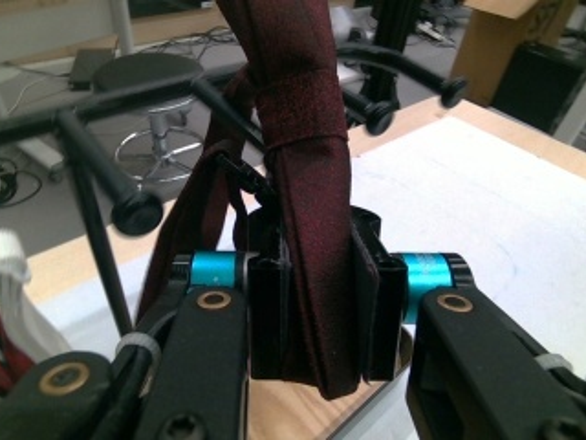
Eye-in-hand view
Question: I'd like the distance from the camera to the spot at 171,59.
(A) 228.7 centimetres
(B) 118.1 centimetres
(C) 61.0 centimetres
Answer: (B)

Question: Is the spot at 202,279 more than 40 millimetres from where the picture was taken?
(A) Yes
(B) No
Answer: (A)

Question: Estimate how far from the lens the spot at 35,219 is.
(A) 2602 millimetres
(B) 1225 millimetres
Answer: (B)

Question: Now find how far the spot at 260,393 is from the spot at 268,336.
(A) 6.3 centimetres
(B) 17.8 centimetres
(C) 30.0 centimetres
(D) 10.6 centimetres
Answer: (B)

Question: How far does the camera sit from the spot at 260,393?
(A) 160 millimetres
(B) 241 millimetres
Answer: (B)

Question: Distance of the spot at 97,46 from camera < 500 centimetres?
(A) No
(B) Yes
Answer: (B)

